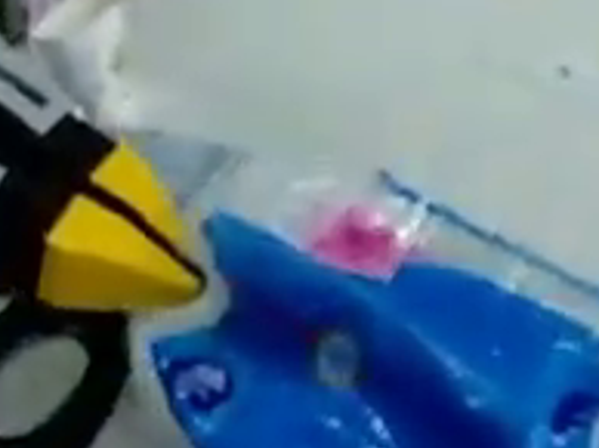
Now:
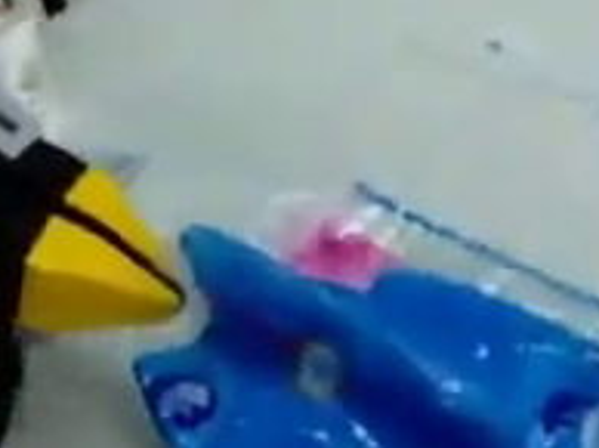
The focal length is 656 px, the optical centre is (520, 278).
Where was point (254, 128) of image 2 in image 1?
[328, 124]
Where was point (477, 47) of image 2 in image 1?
[531, 63]
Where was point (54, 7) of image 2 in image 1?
out of view
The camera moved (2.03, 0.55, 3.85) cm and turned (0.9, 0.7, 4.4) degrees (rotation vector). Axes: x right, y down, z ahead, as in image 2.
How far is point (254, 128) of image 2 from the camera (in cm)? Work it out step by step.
In image 1: (328, 124)
Lens distortion: too large to triangulate
Depth ~ 33.0 cm
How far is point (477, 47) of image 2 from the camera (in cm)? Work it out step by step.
In image 1: (531, 63)
Lens distortion: too large to triangulate
Depth ~ 38.9 cm
